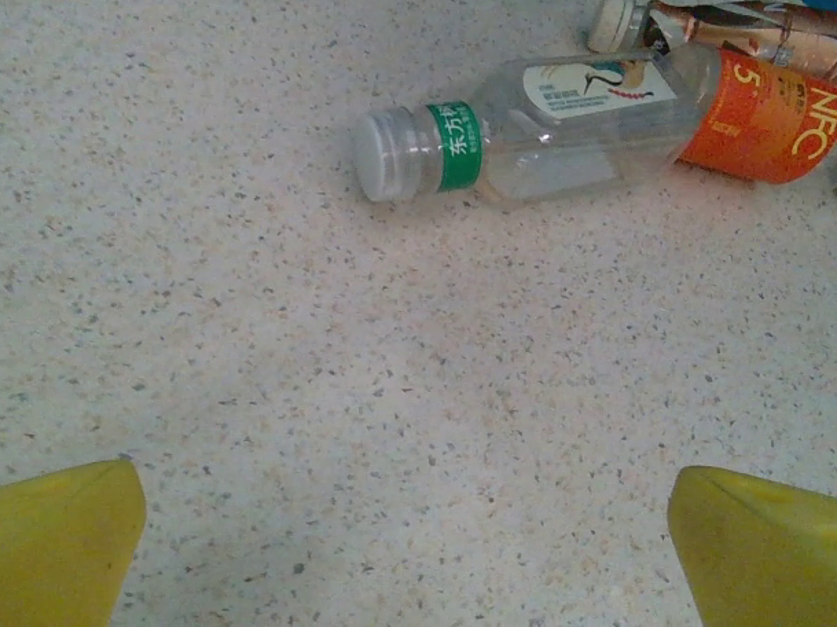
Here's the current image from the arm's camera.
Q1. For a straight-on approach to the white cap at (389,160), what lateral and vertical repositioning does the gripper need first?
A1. left 0.7 centimetres, up 2.2 centimetres

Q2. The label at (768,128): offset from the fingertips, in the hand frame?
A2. right 18.6 centimetres, up 2.6 centimetres, forward 21.8 centimetres

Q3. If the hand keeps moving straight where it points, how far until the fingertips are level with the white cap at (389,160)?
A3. about 15.6 centimetres

